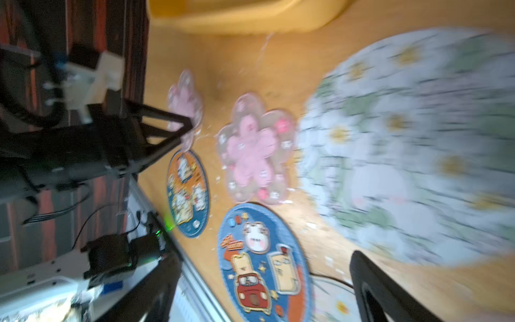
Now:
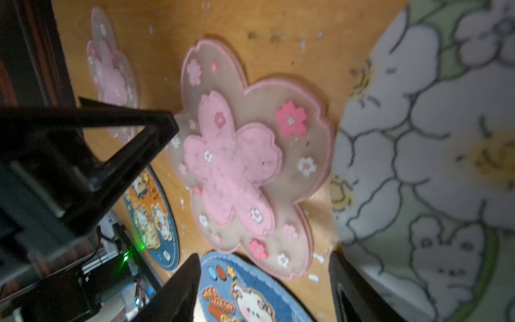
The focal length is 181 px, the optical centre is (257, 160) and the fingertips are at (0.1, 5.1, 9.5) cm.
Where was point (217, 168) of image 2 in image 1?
[245, 152]
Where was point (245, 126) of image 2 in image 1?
[262, 129]
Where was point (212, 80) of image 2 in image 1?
[249, 109]
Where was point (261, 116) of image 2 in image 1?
[270, 125]
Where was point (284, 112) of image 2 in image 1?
[279, 123]
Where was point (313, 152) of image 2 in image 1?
[289, 138]
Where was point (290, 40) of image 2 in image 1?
[284, 97]
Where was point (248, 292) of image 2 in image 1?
[254, 225]
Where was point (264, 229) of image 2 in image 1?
[267, 180]
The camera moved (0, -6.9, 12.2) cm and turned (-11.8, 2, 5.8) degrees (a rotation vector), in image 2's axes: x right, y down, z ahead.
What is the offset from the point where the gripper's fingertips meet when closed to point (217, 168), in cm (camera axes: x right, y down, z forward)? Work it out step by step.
Same point in image 1: (245, 152)
Lens distortion: small
With the camera's turn undone = (245, 152) rotated by (11.8, -2, -5.8) degrees = (235, 115)
Shift in y = 115 - 168 = -53 px
Pixels from centre = 115 - 160 = -45 px
Depth = (focal length * move down - pixels from centre * move ahead) / shift = (181 * (-6.9) - (-45) * 12.2) / (-53) = (-1248.9 - (-549)) / (-53) = -699.9 / (-53) = 13.2 cm
Right of the camera = (x - centre x) * depth / focal length = (217 - 257) * 13.2 / 181 = -2.9 cm
Down from the camera = (y - centre y) * depth / focal length = (168 - 160) * 13.2 / 181 = 0.6 cm
From the fingertips = (right, down, depth) - fingertips = (-2.9, 0.6, 13.2) - (0.1, 5.1, 9.5) = (-3.0, -4.5, 3.7) cm
Between the fingers? no
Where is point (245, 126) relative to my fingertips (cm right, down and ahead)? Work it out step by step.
Same point in image 1: (262, 129)
Lens distortion: small
With the camera's turn undone = (262, 129) rotated by (11.8, -2, -5.8) degrees = (250, 89)
Shift in y = 89 - 126 = -37 px
Pixels from centre = 89 - 160 = -71 px
Depth = (focal length * move down - pixels from centre * move ahead) / shift = (181 * (-6.9) - (-71) * 12.2) / (-37) = (-1248.9 - (-866.2)) / (-37) = -382.7 / (-37) = 10.3 cm
Right of the camera: about -0.7 cm
Down from the camera: about -1.8 cm
From the fingertips = (right, down, depth) - fingertips = (-0.7, -1.8, 10.3) - (0.1, 5.1, 9.5) = (-0.8, -6.9, 0.8) cm
Between the fingers? no
